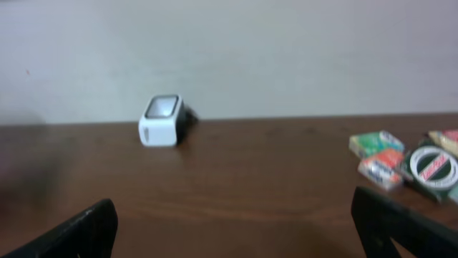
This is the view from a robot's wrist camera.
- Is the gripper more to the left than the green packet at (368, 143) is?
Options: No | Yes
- Yes
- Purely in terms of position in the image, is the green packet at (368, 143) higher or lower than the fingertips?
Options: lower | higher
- higher
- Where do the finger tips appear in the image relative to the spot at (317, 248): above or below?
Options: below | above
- above
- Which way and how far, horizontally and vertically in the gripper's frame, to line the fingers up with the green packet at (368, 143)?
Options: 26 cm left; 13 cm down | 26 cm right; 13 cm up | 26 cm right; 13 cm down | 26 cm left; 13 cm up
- 26 cm right; 13 cm down
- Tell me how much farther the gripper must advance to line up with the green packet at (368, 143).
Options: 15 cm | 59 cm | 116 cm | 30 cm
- 30 cm
